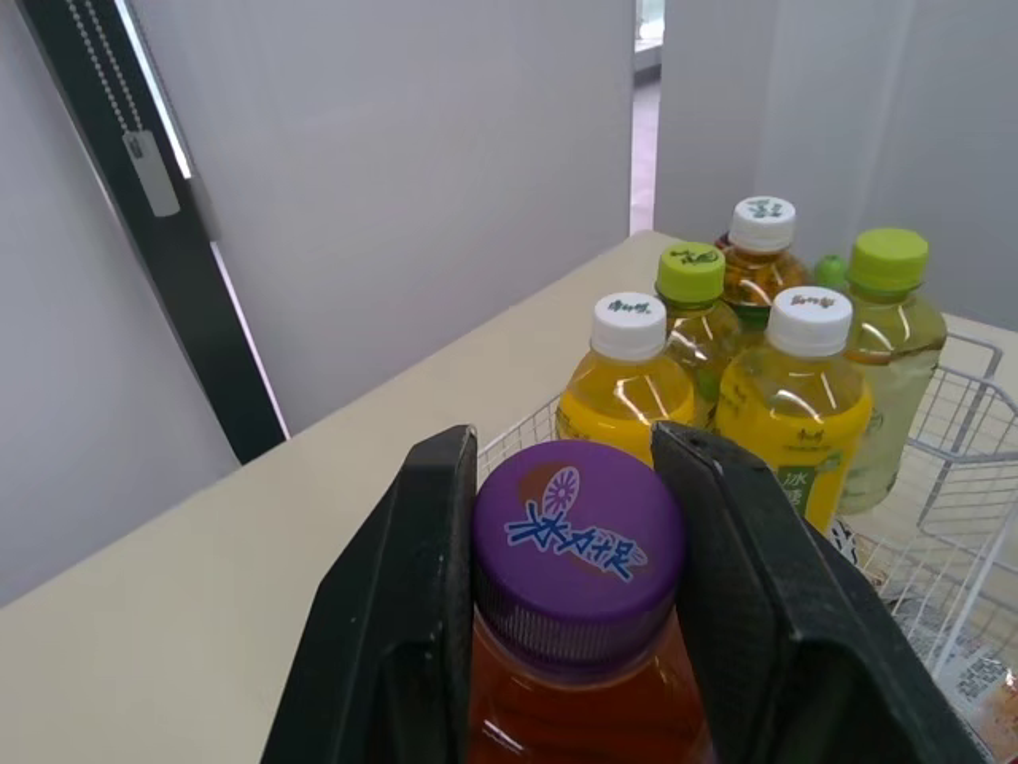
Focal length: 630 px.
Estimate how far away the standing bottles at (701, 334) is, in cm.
30.6
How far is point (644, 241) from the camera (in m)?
0.970
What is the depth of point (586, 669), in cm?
7.6
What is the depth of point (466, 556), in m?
0.077
